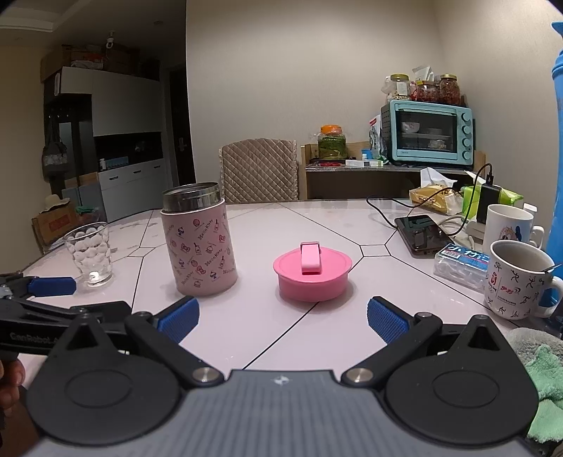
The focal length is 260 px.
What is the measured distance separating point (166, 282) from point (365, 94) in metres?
1.358

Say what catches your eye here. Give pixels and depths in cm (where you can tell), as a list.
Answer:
- pink patterned bottle (199, 243): 28.4 cm
- green cloth (542, 386)
- phone (420, 233): 40.0 cm
- clear dimpled glass (90, 254)
- small plastic box (461, 263): 26.8 cm

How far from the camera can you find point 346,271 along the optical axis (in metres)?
0.273

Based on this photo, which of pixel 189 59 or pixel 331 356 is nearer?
pixel 331 356

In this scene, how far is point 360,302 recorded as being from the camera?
272mm

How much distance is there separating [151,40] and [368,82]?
2.329 metres

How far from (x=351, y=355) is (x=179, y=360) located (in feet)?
0.581

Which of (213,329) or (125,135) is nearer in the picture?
(213,329)

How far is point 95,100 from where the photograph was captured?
1725mm

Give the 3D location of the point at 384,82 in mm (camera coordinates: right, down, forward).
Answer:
(554, -840, 1179)

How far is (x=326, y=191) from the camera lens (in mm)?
1376

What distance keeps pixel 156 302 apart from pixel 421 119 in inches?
48.51

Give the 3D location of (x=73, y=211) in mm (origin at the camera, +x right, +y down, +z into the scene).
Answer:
(-1775, -209, 1686)

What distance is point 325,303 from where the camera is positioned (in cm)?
27.8

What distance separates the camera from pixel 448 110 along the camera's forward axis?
36.34 inches

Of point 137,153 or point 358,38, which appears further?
point 137,153

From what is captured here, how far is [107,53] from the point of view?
5.372 feet

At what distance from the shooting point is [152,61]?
2427 mm
